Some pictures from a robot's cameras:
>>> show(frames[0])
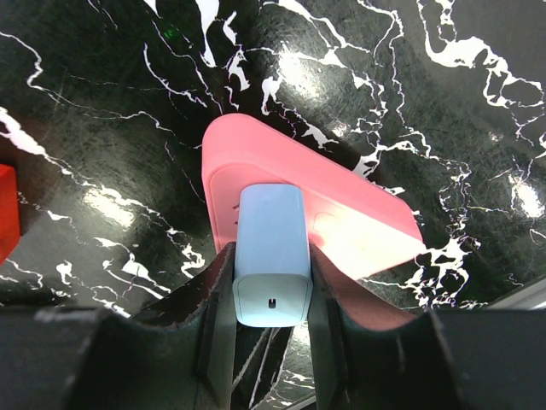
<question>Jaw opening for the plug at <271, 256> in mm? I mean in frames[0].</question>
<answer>Roughly 26 mm.</answer>
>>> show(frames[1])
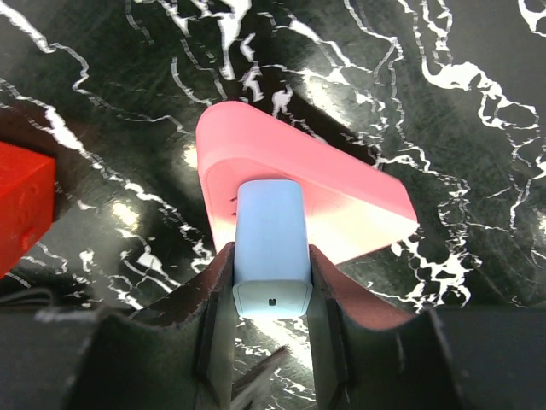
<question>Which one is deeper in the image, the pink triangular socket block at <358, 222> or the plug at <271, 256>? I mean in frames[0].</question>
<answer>The pink triangular socket block, I'd say.</answer>
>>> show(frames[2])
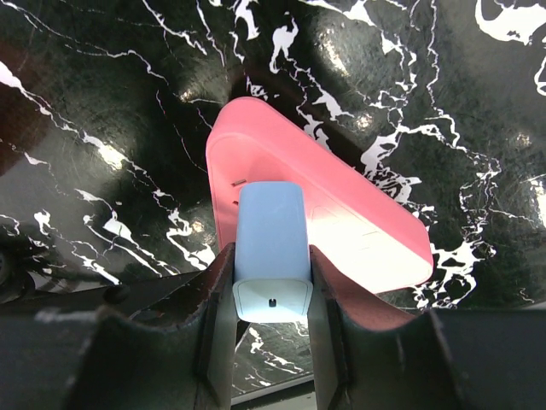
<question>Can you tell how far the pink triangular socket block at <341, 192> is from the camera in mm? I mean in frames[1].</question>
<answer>155 mm from the camera.</answer>
